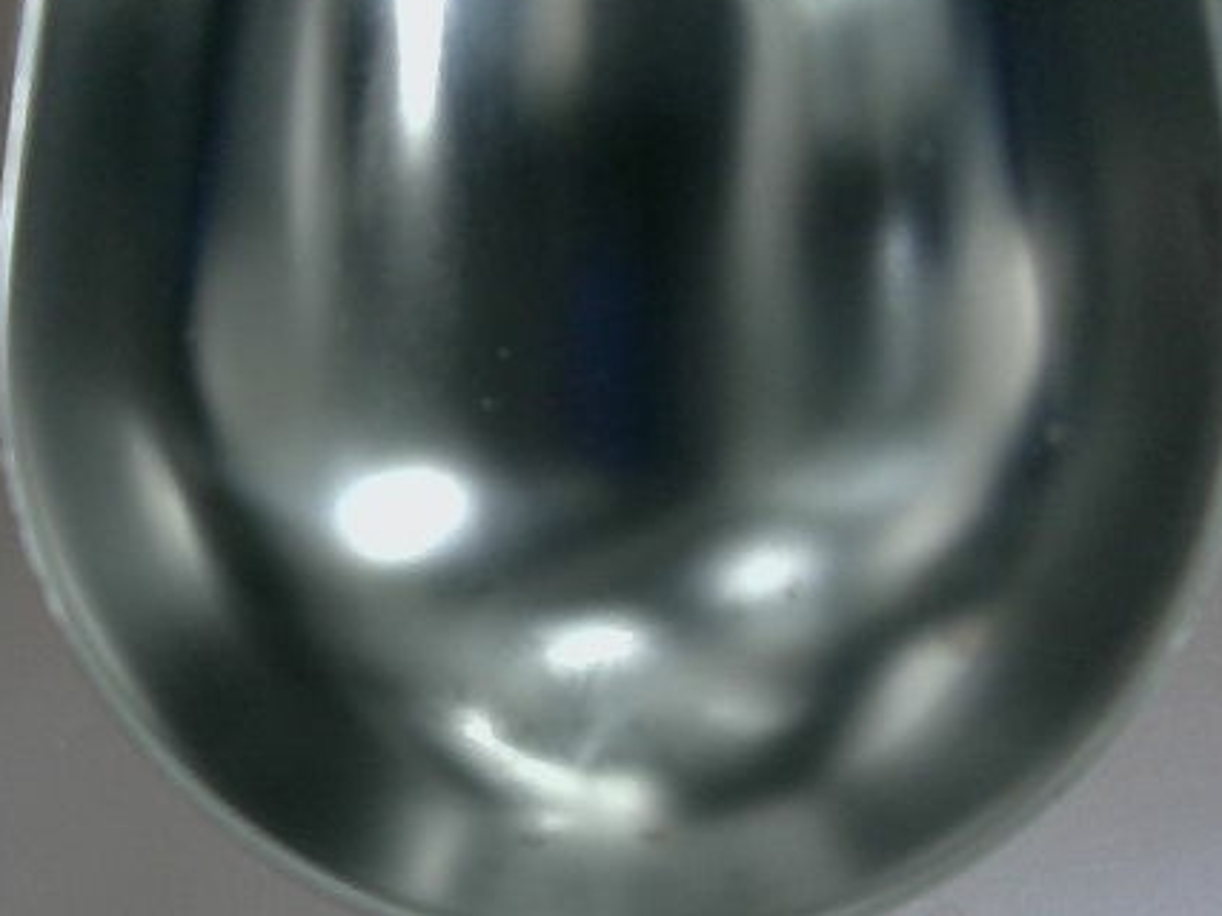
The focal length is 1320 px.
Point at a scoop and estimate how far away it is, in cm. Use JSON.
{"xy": [628, 344], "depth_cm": 10.7}
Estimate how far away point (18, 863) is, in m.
0.35
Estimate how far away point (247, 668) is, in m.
0.10
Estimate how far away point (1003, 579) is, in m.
0.10
